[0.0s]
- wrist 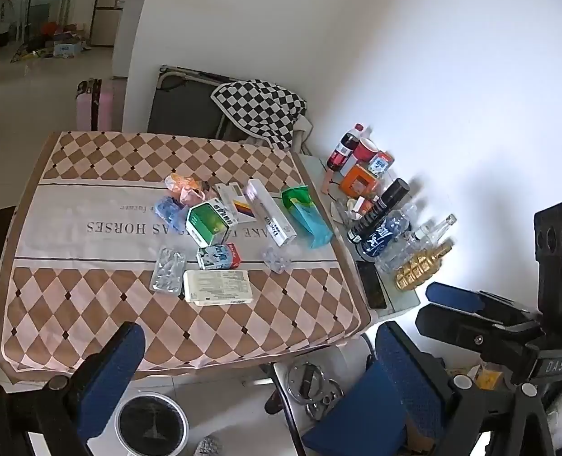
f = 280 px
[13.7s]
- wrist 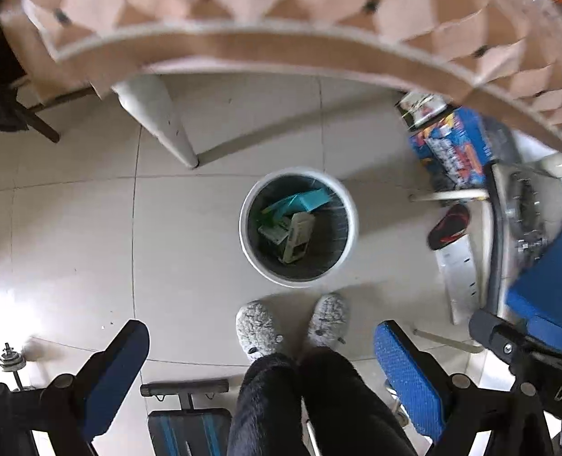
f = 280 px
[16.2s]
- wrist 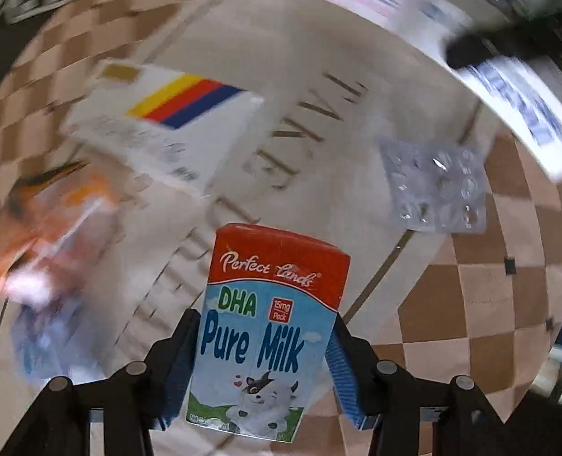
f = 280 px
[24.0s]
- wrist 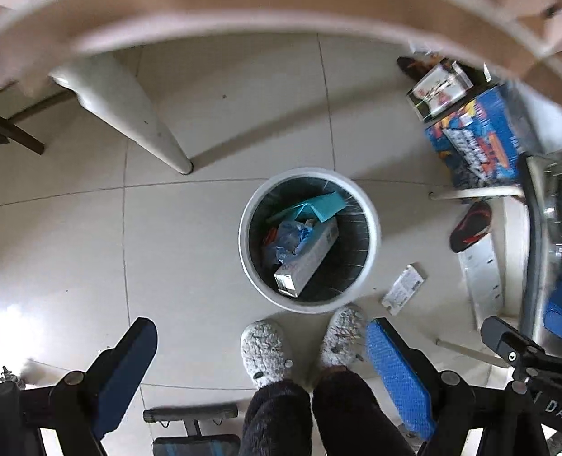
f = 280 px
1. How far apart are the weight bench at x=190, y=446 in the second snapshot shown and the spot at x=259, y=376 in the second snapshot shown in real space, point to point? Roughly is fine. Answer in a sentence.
Going straight from the weight bench at x=190, y=446 in the second snapshot shown to the spot at x=259, y=376 in the second snapshot shown covers 40 centimeters.
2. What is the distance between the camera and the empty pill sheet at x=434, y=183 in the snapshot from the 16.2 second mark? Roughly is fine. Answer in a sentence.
The distance from the camera to the empty pill sheet at x=434, y=183 in the snapshot from the 16.2 second mark is 16 centimeters.
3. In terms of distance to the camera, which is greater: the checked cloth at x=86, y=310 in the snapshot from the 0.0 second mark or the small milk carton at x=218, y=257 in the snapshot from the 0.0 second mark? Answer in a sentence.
Of the checked cloth at x=86, y=310 in the snapshot from the 0.0 second mark and the small milk carton at x=218, y=257 in the snapshot from the 0.0 second mark, the one farther from the camera is the small milk carton.
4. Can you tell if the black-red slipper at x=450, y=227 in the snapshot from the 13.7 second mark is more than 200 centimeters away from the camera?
no
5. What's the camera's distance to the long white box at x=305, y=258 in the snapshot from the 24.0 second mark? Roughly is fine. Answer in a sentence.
The z-distance from the camera to the long white box at x=305, y=258 in the snapshot from the 24.0 second mark is 47 centimeters.
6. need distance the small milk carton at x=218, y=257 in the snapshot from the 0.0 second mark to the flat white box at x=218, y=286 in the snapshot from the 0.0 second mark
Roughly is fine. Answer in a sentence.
As the crow flies, the small milk carton at x=218, y=257 in the snapshot from the 0.0 second mark to the flat white box at x=218, y=286 in the snapshot from the 0.0 second mark is 6 centimeters.
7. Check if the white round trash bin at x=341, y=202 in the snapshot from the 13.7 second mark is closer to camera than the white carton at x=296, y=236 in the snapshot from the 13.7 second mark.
yes
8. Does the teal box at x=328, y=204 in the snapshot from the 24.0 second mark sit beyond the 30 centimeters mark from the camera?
yes
